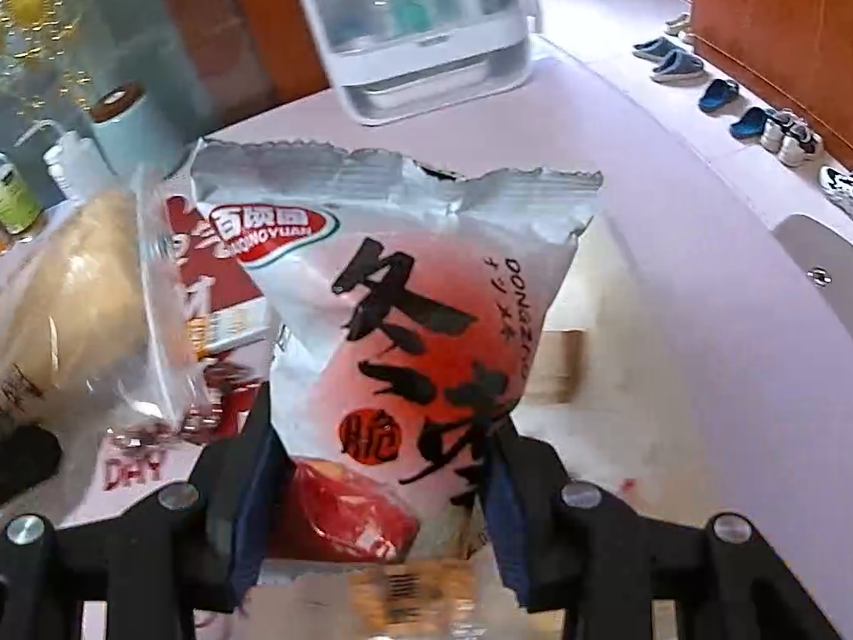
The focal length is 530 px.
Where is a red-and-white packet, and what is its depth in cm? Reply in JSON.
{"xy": [411, 284], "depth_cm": 9.0}
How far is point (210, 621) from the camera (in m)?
0.293
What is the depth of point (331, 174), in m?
0.097
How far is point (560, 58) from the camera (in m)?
0.663
